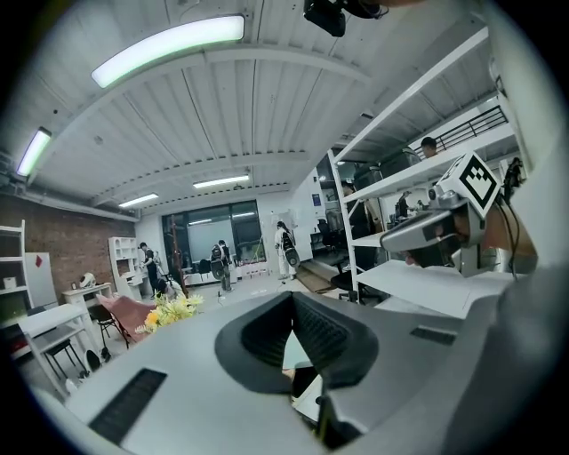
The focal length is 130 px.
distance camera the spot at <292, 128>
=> 1.95 m.
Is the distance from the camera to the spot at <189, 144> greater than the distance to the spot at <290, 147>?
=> No.
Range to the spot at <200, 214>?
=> 4.19 m.
